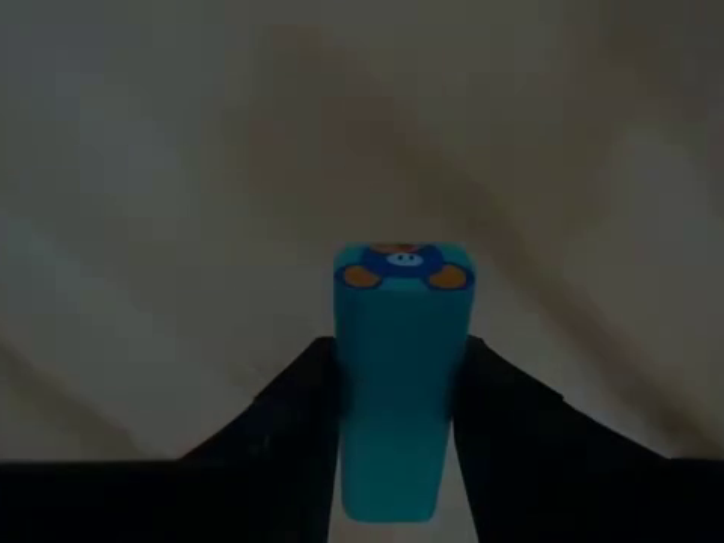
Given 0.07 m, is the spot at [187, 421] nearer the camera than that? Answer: no
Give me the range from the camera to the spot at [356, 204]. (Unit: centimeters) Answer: 13.2 cm.
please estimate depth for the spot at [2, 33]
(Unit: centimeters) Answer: 11.6 cm from the camera.
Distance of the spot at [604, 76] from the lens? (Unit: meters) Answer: 0.121 m or so.
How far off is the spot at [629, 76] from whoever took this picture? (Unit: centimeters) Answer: I'd estimate 12.1 cm.
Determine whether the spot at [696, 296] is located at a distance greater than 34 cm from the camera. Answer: no
